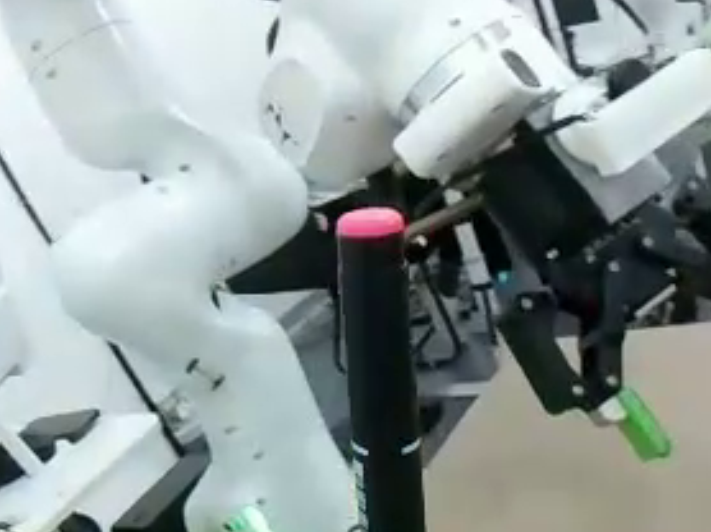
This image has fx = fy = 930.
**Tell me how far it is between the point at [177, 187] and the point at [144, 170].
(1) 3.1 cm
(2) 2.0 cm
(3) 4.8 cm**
3

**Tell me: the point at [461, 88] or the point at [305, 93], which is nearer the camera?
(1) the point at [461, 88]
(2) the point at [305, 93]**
1

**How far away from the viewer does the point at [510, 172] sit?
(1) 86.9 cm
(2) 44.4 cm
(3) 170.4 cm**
2

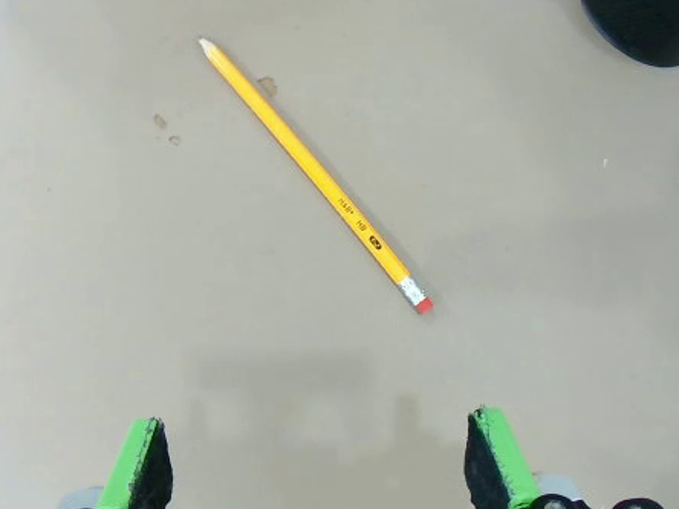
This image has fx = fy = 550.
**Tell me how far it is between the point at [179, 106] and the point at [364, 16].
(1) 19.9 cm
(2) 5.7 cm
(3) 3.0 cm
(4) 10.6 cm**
4

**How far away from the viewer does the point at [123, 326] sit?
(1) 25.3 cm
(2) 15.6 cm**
1

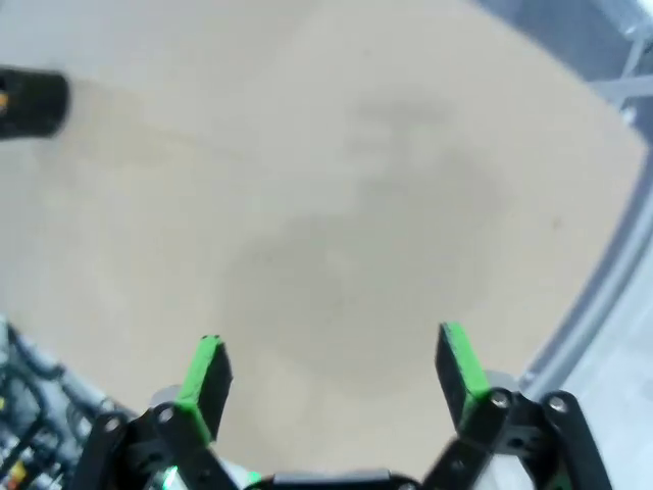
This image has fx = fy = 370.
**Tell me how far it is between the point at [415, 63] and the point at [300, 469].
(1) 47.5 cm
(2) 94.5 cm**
1

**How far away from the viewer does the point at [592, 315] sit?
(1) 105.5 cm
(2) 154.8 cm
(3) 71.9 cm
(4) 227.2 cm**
1

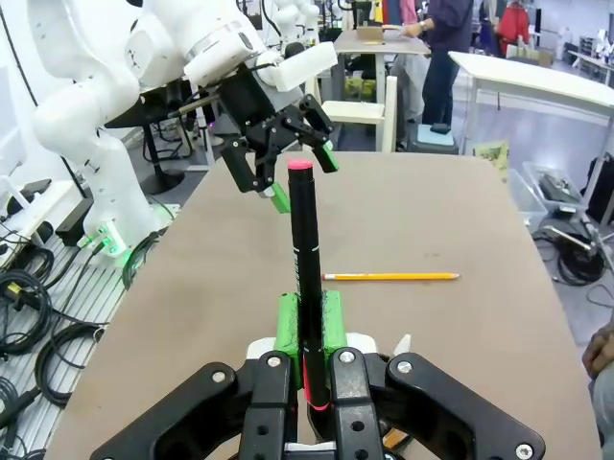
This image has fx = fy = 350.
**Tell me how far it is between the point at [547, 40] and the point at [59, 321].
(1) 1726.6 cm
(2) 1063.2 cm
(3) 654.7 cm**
3

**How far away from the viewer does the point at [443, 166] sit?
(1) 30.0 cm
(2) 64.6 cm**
2

